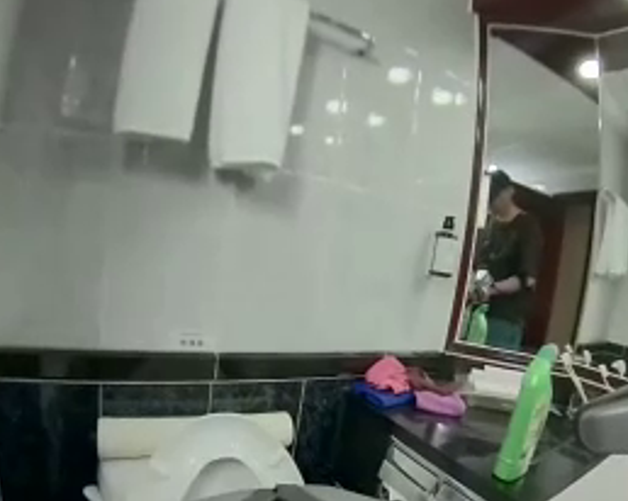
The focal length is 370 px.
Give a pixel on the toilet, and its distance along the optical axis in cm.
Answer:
(191, 463), 48.5 cm

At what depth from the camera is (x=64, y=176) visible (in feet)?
1.894

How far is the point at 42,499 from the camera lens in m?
0.547

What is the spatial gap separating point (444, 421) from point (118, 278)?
2.528ft

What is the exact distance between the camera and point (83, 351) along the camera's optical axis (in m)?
0.601

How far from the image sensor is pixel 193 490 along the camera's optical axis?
0.489 meters

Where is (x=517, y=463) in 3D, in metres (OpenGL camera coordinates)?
(0.359, -0.350, -0.529)

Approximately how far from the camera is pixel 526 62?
115.0cm

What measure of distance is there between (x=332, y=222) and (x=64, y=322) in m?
0.606

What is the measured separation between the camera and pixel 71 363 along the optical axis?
23.20 inches

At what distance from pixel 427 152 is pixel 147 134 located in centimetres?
72.6

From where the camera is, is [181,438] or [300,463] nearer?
[181,438]

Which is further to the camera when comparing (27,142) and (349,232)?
(349,232)

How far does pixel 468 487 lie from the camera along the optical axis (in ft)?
1.831

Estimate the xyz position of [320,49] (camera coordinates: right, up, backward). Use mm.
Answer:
(20, 467, -823)

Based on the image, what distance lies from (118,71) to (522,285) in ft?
3.968

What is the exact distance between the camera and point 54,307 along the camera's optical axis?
1.884ft

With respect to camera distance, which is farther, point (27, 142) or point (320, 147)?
point (320, 147)
